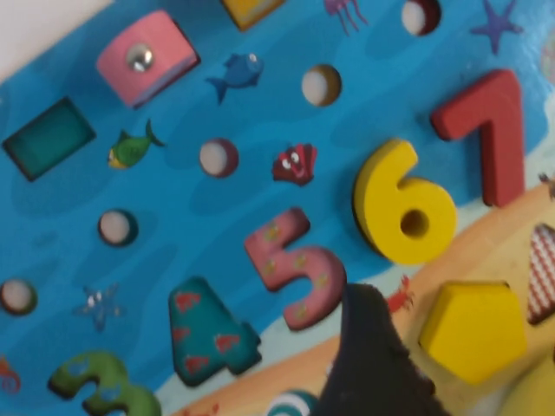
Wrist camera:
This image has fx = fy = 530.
Can the hand, opened 54 millimeters, get around the yellow pentagon block located at x=473, y=329? Answer: yes
